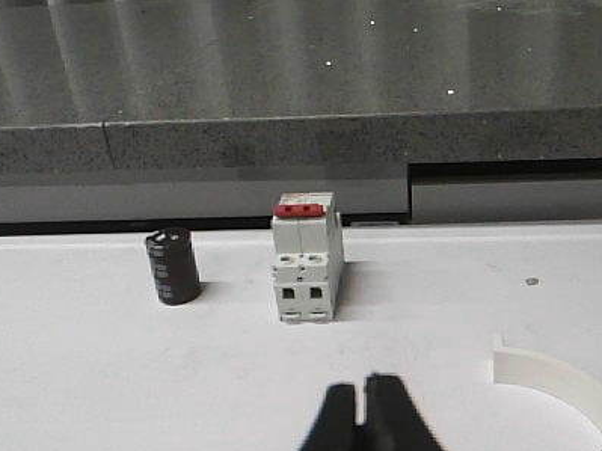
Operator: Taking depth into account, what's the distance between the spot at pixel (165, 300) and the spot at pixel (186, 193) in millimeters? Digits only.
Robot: 111
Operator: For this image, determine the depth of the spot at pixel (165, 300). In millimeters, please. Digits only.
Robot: 518
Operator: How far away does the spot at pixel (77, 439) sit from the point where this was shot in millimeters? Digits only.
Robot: 404
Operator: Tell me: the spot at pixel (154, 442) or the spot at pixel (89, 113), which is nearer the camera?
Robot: spot at pixel (154, 442)
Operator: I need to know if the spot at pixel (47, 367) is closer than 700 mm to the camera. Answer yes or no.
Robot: yes
